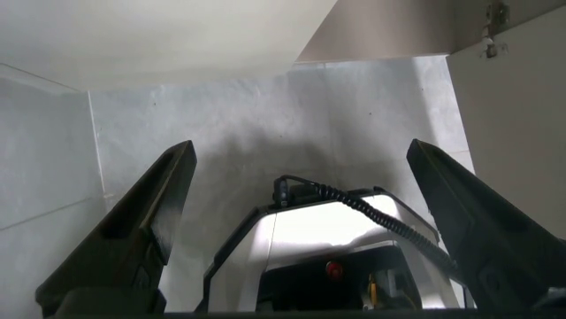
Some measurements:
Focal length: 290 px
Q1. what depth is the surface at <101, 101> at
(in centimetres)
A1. 65.0 centimetres

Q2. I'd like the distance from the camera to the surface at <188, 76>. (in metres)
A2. 0.547 metres

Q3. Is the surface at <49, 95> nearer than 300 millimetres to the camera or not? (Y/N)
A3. N

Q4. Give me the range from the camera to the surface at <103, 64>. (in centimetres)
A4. 41.8 centimetres

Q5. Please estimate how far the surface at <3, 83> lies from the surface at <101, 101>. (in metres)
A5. 0.237 metres

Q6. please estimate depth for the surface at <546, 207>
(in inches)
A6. 21.1 inches

